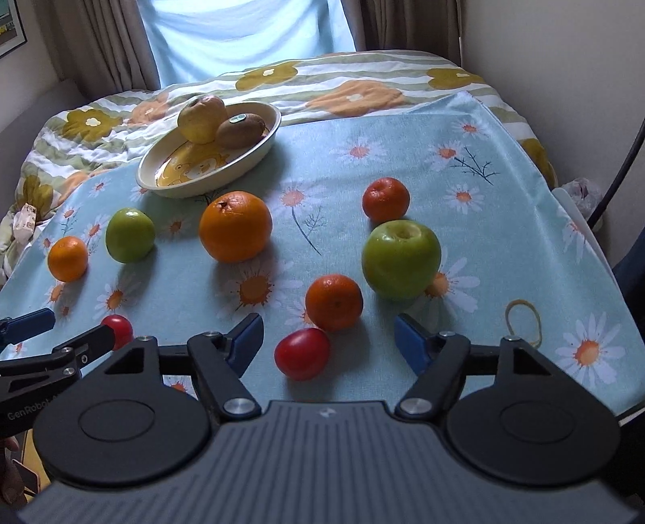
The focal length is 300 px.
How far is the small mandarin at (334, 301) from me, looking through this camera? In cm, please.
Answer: 17.8
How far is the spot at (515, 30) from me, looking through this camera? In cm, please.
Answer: 65.7
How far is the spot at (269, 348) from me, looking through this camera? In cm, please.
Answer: 19.3
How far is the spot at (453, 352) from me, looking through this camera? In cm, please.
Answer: 8.0
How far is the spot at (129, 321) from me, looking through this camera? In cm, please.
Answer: 22.1
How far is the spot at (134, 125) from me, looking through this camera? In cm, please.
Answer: 103.0
